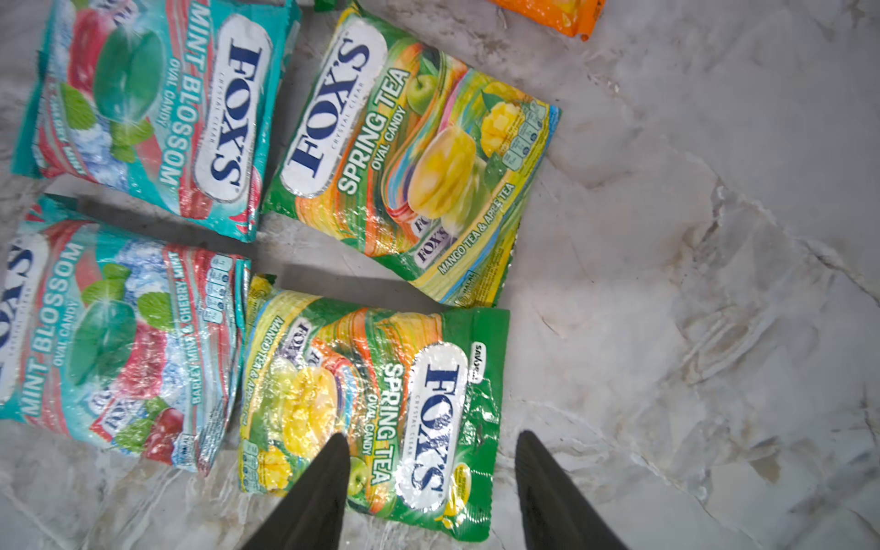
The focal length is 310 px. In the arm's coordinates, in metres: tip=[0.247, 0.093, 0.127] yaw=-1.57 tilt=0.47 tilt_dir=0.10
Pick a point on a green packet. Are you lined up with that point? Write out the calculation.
Green packet: at (392, 379)
Where the gripper would land: (436, 367)
Offset right in the image ≈ -0.025 m
Offset up in the image ≈ -0.005 m
Image right, in the arm's axes = (cos(yaw), sin(yaw)) = (cos(-1.57), sin(-1.57)) = (0.001, -1.000)
Image up, in the arm's axes = (-sin(yaw), cos(yaw)) = (1.000, 0.001)
Move = offset right · image right + offset up · image up = -0.025 · (0.001, -1.000) + (-0.005) · (1.000, 0.001) = (-0.005, 0.025) m
Goal = tip + move = (0.247, 0.093) + (-0.005, 0.025) = (0.242, 0.118) m
Length of the move = √((-0.005)² + 0.025²) = 0.025 m
Lined up (within 0.02 m)? 0.025 ≥ 0.02, so no
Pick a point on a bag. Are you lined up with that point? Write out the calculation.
Bag: at (123, 308)
Where the gripper would land: (436, 367)
Offset right in the image ≈ -0.185 m
Offset up in the image ≈ 0.031 m
Image right, in the arm's axes = (cos(yaw), sin(yaw)) = (cos(-1.57), sin(-1.57)) = (0.001, -1.000)
Image up, in the arm's axes = (-sin(yaw), cos(yaw)) = (1.000, 0.001)
Move = offset right · image right + offset up · image up = -0.185 · (0.001, -1.000) + 0.031 · (1.000, 0.001) = (0.031, 0.185) m
Goal = tip + move = (0.247, 0.093) + (0.031, 0.185) = (0.278, 0.278) m
Length of the move = √(0.031² + 0.185²) = 0.188 m
Lined up (within 0.02 m)? 0.188 ≥ 0.02, so no
